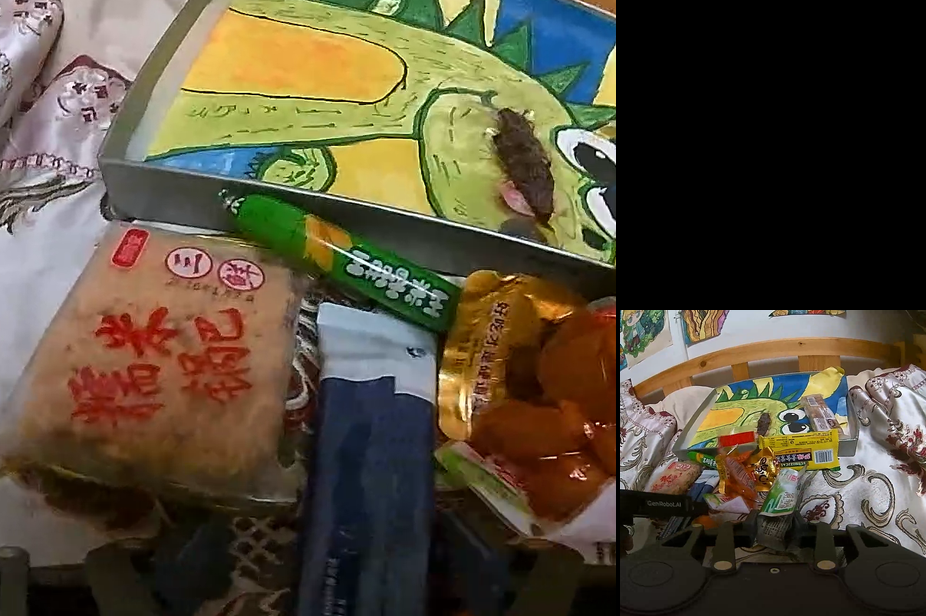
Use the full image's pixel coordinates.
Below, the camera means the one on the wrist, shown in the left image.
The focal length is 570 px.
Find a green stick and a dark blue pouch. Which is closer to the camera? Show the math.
Green stick: pixel (355, 262), depth ~ 19.5 cm
Dark blue pouch: pixel (371, 462), depth ~ 16.4 cm
Depths: 16.4 < 19.5
Answer: dark blue pouch
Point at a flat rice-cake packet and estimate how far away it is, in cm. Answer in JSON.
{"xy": [171, 371], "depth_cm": 15.6}
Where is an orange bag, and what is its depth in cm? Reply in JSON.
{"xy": [577, 402], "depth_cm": 16.9}
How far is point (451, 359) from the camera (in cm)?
19.8
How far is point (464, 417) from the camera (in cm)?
19.8
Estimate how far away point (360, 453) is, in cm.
16.6
